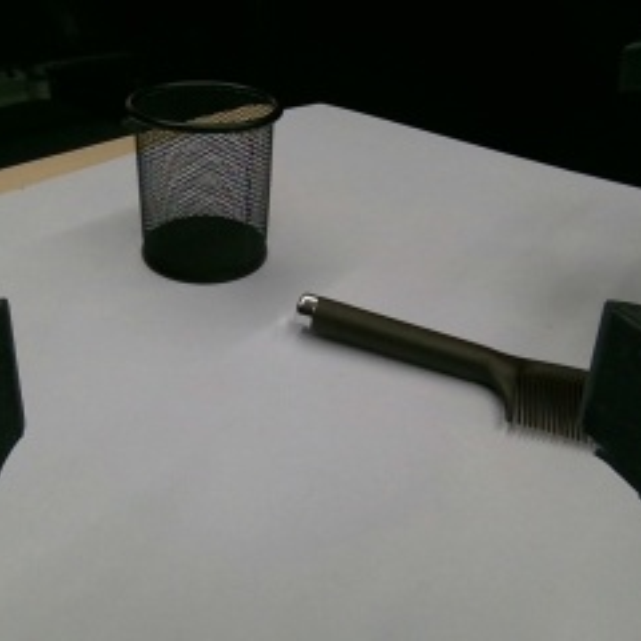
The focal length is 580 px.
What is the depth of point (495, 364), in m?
0.29
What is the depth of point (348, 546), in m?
0.22
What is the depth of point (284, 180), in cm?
50.1
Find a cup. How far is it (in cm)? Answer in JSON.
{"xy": [206, 180], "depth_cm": 32.0}
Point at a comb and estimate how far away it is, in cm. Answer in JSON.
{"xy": [428, 348], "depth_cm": 29.5}
